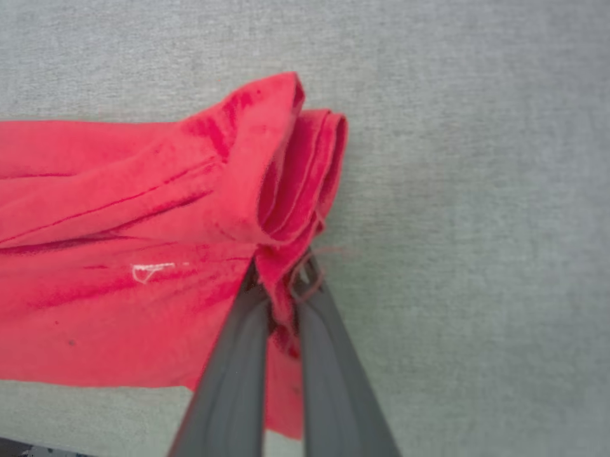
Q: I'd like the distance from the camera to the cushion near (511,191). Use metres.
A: 0.130m
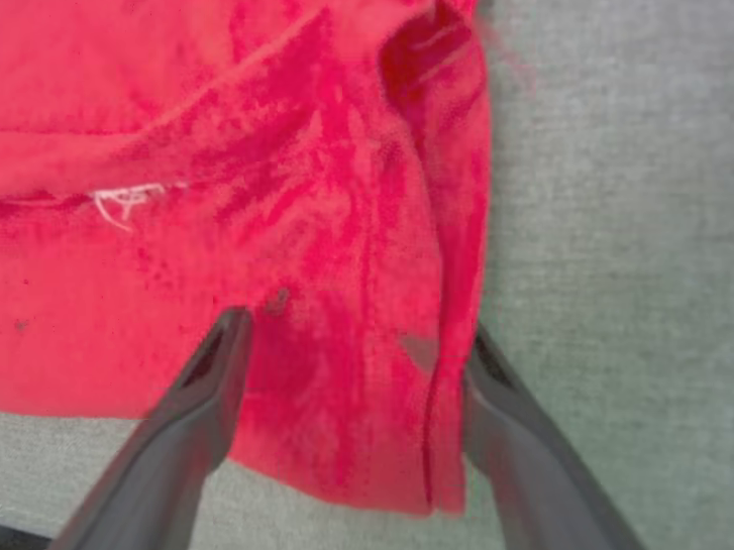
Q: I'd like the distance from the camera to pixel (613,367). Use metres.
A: 0.099m
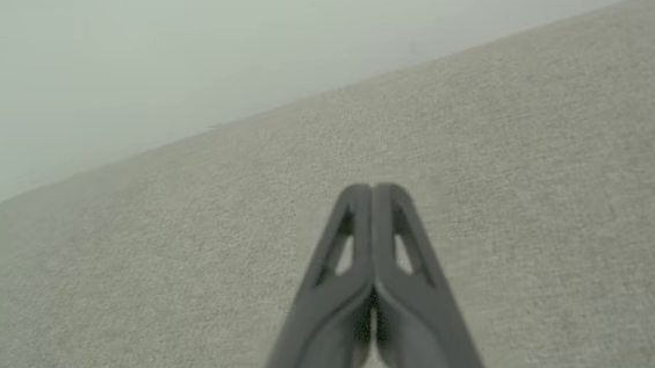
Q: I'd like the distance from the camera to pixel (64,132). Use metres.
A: 0.838m
